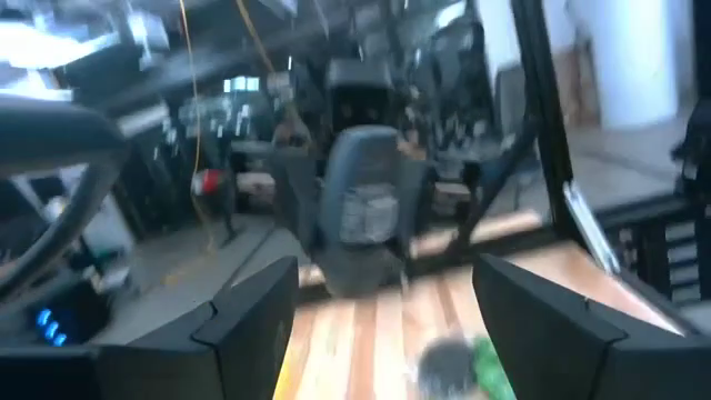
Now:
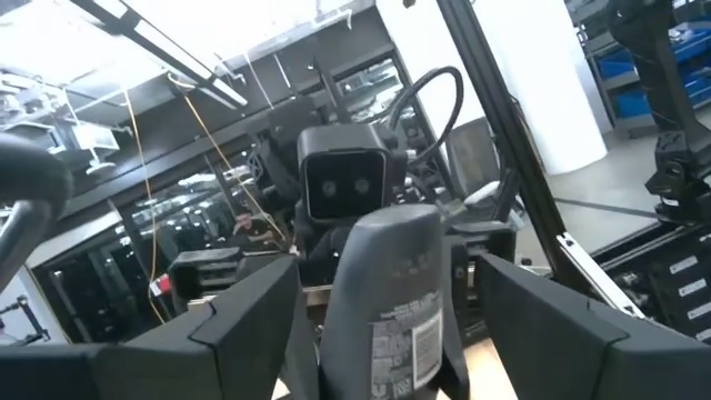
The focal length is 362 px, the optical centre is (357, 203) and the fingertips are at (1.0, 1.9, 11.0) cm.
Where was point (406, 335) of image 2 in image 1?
[363, 203]
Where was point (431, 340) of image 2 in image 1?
[385, 214]
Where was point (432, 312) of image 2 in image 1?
[384, 195]
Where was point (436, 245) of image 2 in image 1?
[392, 155]
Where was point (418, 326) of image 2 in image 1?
[372, 200]
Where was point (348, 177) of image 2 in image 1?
[362, 105]
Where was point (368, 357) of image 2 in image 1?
[340, 213]
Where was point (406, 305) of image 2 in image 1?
[364, 185]
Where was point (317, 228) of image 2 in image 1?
[332, 138]
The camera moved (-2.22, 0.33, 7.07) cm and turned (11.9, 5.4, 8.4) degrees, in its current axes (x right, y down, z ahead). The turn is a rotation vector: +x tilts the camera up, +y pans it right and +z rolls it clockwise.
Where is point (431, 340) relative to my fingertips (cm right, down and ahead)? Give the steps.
Same point in image 1: (385, 214)
Lens distortion: small
Without the rotation = (385, 214) rotated by (-11.9, -5.4, -8.4) degrees = (358, 289)
Shift in x = 358 - 431 = -73 px
Pixels from centre = 358 - 357 = 1 px
Depth = (focal length · move right - pixels from centre · move ahead) / shift = (362 · (-2.22) - 1 · 7.07) / (-73) = (-803.64 - 7.07) / (-73) = -810.71 / (-73) = 11.1 cm
Right of the camera = (x - centre x) · depth / focal length = (431 - 357) · 11.1 / 362 = 2.3 cm
Down from the camera = (y - centre y) · depth / focal length = (340 - 203) · 11.1 / 362 = 4.2 cm
From the fingertips = (right, down, depth) - fingertips = (2.3, 4.2, 11.1) - (1.0, 1.9, 11.0) = (1.3, 2.3, 0.1) cm
If I closed now, would that point be between the fingertips? no
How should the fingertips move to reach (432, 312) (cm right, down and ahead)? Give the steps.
Same point in image 1: (384, 195)
Lens distortion: small
Without the rotation = (384, 195) rotated by (-11.9, -5.4, -8.4) degrees = (354, 269)
Shift in x = 354 - 432 = -78 px
Pixels from centre = 354 - 357 = -3 px
Depth = (focal length · move right - pixels from centre · move ahead) / shift = (362 · (-2.22) - (-3) · 7.07) / (-78) = (-803.64 - (-21.21)) / (-78) = -782.43 / (-78) = 10.0 cm
Right of the camera = (x - centre x) · depth / focal length = (432 - 357) · 10.0 / 362 = 2.1 cm
Down from the camera = (y - centre y) · depth / focal length = (312 - 203) · 10.0 / 362 = 3.0 cm
From the fingertips = (right, down, depth) - fingertips = (2.1, 3.0, 10.0) - (1.0, 1.9, 11.0) = (1.1, 1.1, -1.0) cm
If I closed now, would that point be between the fingertips? yes
